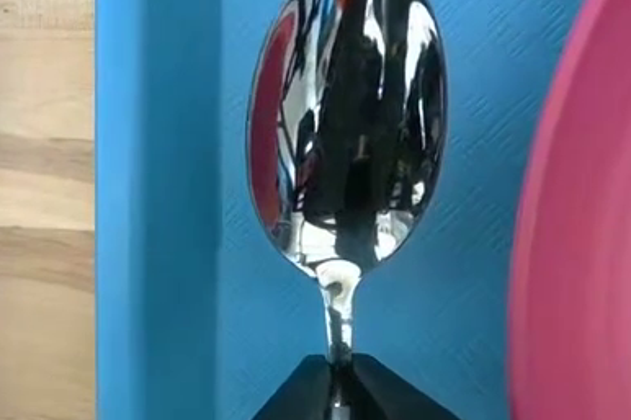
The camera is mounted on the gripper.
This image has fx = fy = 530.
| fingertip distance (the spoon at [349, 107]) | 0.054 meters |
